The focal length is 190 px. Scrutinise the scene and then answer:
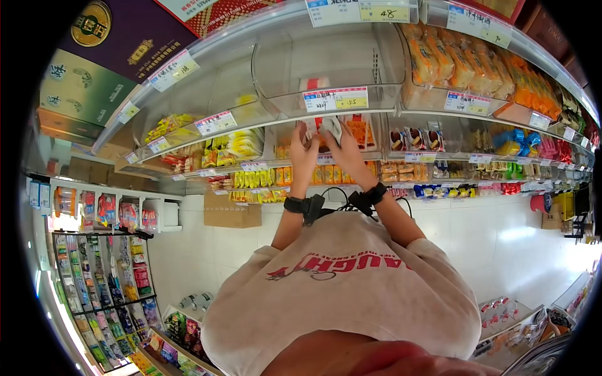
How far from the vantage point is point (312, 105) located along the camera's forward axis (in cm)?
30.3

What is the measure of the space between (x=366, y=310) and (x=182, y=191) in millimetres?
2475

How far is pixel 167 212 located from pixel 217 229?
2.568 ft

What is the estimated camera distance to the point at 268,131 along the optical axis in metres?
0.64

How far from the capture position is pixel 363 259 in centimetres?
30.4

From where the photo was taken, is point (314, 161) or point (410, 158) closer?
point (314, 161)

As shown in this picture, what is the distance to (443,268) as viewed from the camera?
0.842ft

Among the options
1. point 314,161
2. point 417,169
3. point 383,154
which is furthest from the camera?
point 417,169

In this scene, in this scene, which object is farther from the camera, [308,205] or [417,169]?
[417,169]

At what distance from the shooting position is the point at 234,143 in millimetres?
567

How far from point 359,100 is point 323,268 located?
0.28 metres

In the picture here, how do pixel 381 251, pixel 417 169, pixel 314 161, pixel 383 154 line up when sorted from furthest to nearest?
pixel 417 169 > pixel 383 154 > pixel 314 161 > pixel 381 251

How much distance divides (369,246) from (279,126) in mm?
582

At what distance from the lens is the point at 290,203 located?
455 mm

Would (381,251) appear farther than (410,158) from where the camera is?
No

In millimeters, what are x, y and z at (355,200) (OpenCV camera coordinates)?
(100, 19, 463)

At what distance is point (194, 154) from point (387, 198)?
2.555ft

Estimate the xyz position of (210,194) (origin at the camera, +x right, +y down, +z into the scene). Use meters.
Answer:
(-0.944, 0.021, 1.569)

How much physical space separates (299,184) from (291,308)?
0.29 metres

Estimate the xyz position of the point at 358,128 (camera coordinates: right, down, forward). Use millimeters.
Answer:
(150, -219, 624)

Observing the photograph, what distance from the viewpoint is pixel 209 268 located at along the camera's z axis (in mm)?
2095

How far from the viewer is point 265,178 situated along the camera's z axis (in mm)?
929

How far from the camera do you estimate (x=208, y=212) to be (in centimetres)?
150.6
